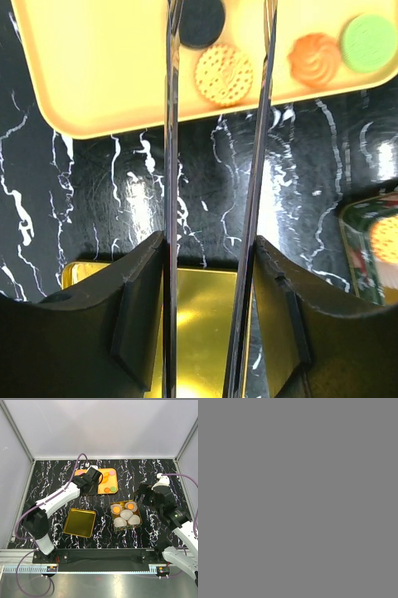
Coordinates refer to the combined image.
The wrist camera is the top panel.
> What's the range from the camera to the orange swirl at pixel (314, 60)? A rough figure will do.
~26cm
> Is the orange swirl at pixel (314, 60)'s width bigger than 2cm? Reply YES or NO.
YES
